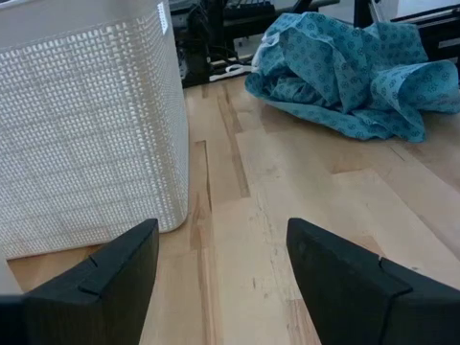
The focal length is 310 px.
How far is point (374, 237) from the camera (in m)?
0.26
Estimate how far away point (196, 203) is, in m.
0.34
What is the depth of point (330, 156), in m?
0.37
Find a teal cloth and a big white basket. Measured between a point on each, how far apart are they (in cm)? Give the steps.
Teal cloth: at (348, 76), depth ≈ 37.7 cm
Big white basket: at (36, 121), depth ≈ 25.1 cm
Gap in the image plane ≈ 32.5 cm
Depth gap = 37.7 − 25.1 = 12.6 cm
Distance = √(gap in the image plane² + depth gap²) = √(32.5² + 12.6²) = 34.9 cm
